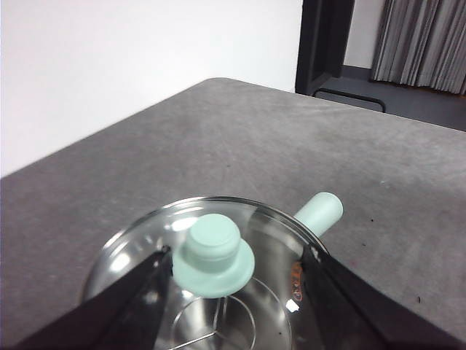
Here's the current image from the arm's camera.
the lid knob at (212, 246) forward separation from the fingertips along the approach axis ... 41 millimeters.
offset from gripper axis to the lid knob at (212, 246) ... Left: 14 millimeters, then down: 28 millimeters.
